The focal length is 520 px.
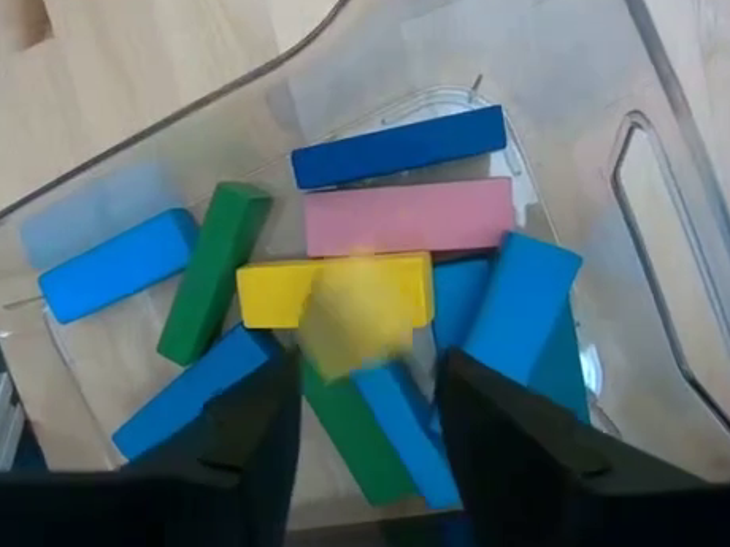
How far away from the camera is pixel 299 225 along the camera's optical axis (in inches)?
8.38

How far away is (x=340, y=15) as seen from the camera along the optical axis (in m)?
0.195

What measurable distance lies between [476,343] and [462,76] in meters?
0.097

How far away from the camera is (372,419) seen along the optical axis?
19.7 cm

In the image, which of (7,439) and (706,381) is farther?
(7,439)

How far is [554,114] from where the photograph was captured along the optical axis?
19.0cm

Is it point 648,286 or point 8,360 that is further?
point 8,360

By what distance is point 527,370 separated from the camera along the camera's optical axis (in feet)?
0.581

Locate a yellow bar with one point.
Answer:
(332, 290)

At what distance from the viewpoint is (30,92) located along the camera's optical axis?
0.220 m

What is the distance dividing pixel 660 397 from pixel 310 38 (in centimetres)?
19.2

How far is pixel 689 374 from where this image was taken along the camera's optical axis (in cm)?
20.0

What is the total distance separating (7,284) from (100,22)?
0.133 metres

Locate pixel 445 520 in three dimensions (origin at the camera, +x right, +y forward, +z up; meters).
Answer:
(0.034, 0.223, -0.106)

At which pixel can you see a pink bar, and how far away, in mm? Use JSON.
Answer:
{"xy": [411, 219], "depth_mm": 187}

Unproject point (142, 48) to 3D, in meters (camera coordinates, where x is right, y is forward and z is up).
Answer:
(-0.093, 0.209, 0.094)

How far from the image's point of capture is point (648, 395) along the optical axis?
0.204 m

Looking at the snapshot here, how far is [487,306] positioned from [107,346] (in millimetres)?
179

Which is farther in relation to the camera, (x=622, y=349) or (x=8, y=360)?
(x=8, y=360)
